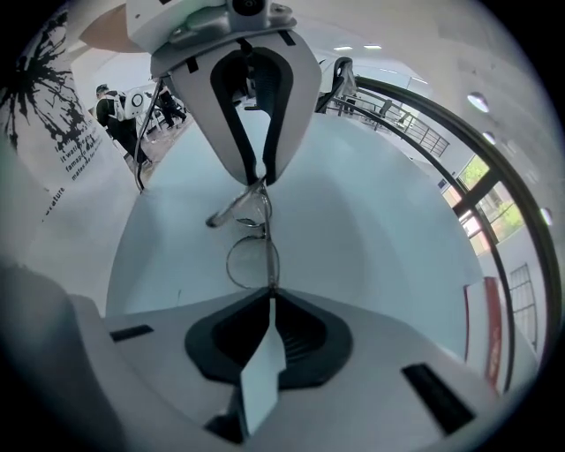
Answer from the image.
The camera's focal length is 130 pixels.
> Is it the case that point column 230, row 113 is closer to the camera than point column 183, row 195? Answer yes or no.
yes
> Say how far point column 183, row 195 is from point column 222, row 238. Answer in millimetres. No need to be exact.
~114 mm
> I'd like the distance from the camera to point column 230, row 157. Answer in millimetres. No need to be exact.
~73 mm
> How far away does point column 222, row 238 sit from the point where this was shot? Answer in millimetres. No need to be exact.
~152 mm
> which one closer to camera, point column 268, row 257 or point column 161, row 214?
point column 268, row 257
